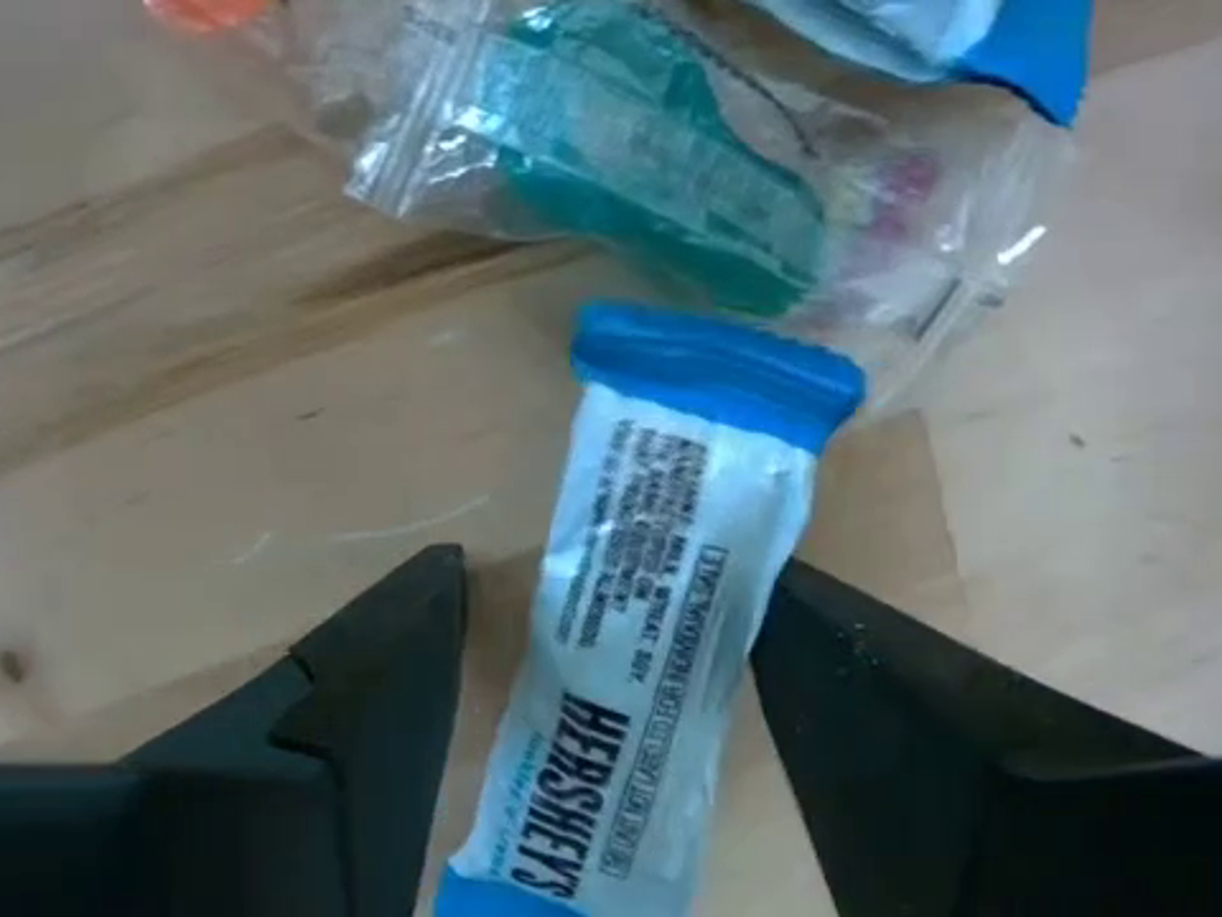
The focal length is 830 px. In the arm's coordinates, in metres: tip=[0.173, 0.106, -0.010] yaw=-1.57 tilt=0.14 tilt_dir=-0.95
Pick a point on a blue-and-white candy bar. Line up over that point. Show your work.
Blue-and-white candy bar: at (650, 625)
Going straight down, the gripper lands at: (625, 593)
Gap right in the picture: about -0.001 m
Gap up in the picture: about 0.004 m
Picture right, in the arm's axes = (cos(yaw), sin(yaw)) = (cos(-1.57), sin(-1.57)) = (0.001, -1.000)
Picture up, in the arm's axes = (-sin(yaw), cos(yaw)) = (1.000, 0.001)
Move = gap right * picture right + gap up * picture up = -0.001 * (0.001, -1.000) + 0.004 * (1.000, 0.001) = (0.004, 0.001) m
New position = tip + move = (0.173, 0.106) + (0.004, 0.001) = (0.177, 0.107) m
Length of the move = sqrt(0.004^2 + 0.001^2) = 0.004 m
Lined up already (within 0.02 m)? 0.004 < 0.02, so yes
